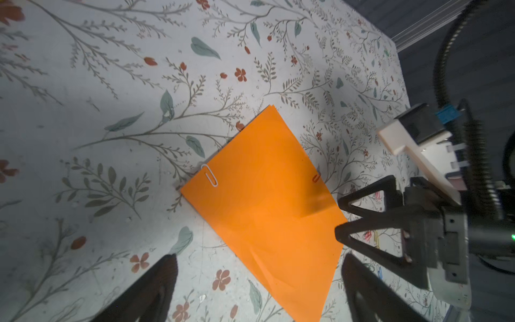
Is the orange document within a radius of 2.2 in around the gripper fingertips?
no
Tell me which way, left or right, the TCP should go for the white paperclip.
left
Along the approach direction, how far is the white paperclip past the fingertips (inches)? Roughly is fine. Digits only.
3
